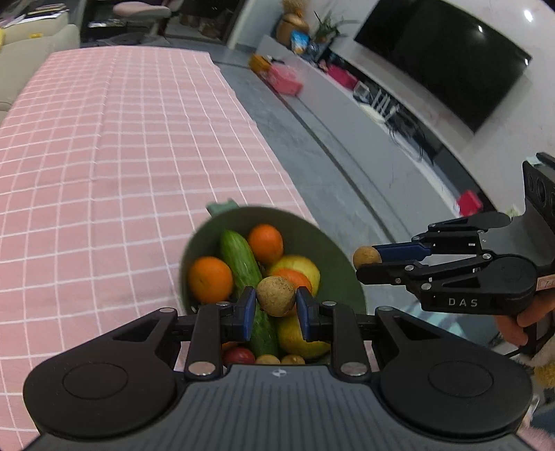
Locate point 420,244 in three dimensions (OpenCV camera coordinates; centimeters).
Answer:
(12.1, 1.2, 19.7)

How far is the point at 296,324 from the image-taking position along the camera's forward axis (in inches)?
9.48

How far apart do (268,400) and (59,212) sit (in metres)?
0.346

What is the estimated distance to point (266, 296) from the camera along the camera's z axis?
0.148 meters

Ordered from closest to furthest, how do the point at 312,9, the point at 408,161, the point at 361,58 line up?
1. the point at 408,161
2. the point at 361,58
3. the point at 312,9

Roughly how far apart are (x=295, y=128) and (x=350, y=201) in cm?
62.8

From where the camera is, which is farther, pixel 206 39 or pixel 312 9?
pixel 206 39

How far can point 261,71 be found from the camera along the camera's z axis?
1.968m

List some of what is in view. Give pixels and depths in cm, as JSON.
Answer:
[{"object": "small red fruit", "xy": [239, 355], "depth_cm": 21.4}, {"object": "pink checked tablecloth", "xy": [121, 156], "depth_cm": 34.0}, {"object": "dark green bowl", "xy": [322, 243], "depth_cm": 30.5}]

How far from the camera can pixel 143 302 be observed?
241 millimetres

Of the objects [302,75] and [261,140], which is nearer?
[261,140]

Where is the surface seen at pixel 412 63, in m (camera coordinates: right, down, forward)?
(0.865, -1.089, 1.253)

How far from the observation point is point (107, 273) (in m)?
0.238

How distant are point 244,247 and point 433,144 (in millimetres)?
1678

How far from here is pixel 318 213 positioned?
1129 millimetres

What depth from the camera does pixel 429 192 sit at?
4.039 ft

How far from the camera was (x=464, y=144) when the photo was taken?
120.5 centimetres

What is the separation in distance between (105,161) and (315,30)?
7.925 ft
